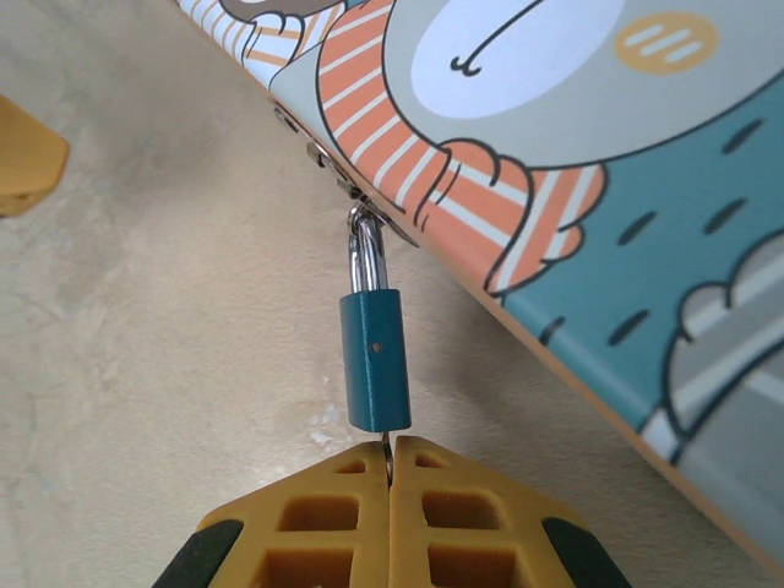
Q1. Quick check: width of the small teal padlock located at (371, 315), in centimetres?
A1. 1.1

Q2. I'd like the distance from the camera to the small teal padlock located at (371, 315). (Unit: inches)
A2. 3.3

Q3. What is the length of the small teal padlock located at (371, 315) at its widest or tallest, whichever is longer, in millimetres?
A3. 42

